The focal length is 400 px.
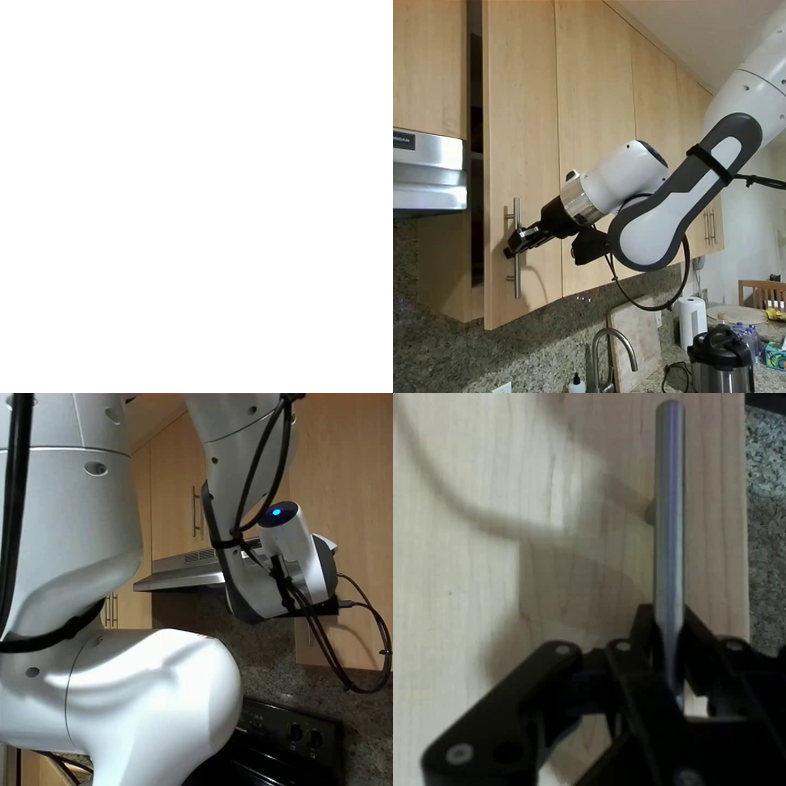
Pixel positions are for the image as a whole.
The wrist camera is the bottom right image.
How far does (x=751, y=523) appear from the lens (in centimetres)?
63.5

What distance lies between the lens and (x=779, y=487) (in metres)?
0.665

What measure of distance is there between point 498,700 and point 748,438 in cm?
68.0

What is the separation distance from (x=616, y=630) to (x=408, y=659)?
102mm

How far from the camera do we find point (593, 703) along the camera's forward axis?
0.397 feet

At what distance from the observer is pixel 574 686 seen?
11.4 cm

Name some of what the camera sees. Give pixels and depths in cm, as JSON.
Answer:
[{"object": "bar handle", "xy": [670, 513], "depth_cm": 15.3}]

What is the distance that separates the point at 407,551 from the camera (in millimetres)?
200

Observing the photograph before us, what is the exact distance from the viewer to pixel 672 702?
0.093 m

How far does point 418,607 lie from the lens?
19.8 cm

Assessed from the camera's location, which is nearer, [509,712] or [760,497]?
[509,712]

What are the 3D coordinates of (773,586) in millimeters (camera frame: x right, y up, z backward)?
(292, 5, -636)

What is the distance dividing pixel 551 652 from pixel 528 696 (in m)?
0.020

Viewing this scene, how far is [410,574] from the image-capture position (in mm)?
199

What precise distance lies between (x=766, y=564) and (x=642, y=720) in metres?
0.616

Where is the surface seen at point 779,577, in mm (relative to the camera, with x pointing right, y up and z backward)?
(306, 20, -643)

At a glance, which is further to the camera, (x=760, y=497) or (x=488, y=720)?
(x=760, y=497)
